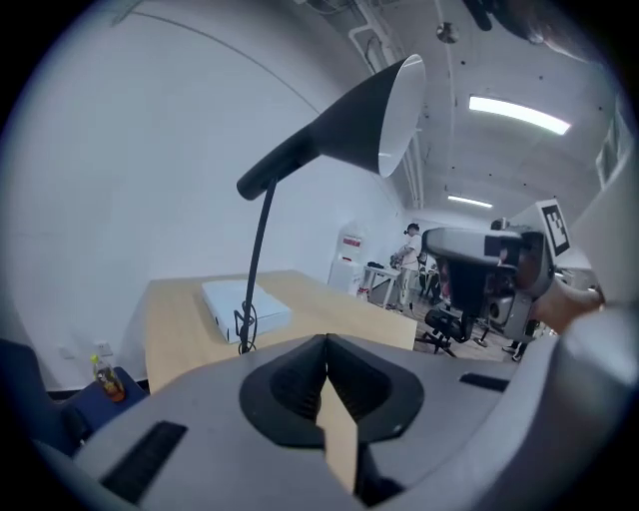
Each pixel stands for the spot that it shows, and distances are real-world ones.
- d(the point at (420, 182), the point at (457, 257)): 11.9 feet
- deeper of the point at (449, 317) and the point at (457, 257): The point at (449, 317)
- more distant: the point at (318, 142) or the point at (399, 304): The point at (399, 304)
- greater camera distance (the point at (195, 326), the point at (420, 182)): The point at (420, 182)
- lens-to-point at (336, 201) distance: 5.1 feet
